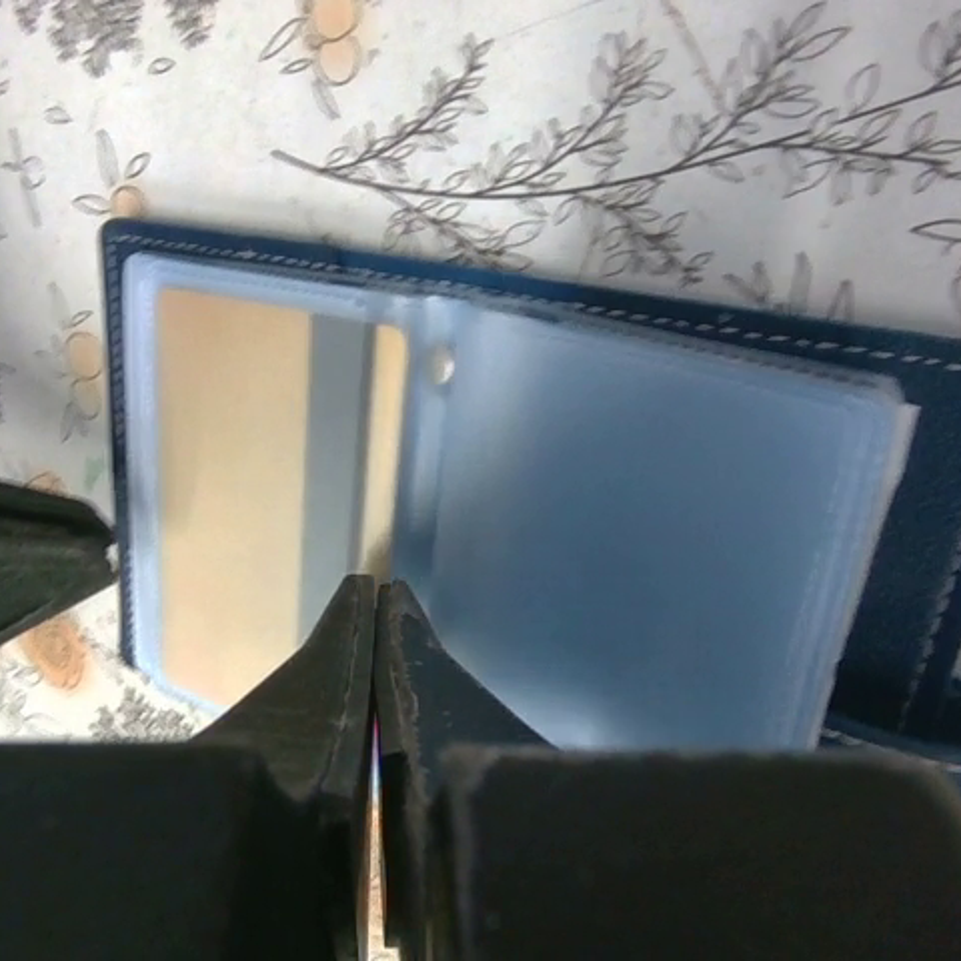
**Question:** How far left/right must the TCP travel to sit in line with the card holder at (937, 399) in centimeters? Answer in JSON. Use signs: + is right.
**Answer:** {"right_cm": 7}

